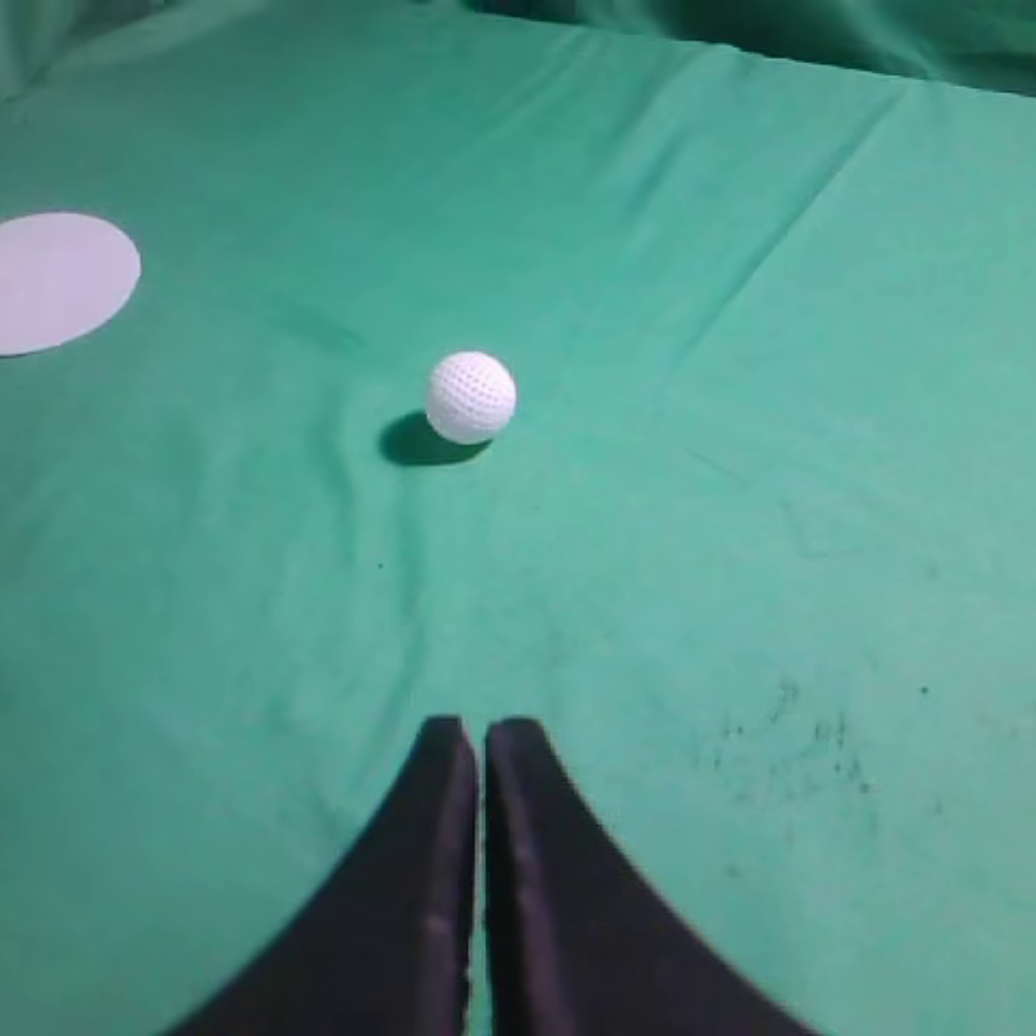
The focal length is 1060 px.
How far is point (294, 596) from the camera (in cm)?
43.2
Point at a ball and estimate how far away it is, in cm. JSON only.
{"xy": [471, 398], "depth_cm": 45.4}
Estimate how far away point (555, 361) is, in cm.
51.3
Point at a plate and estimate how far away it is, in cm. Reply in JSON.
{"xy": [33, 283], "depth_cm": 61.8}
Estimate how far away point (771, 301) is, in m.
0.521
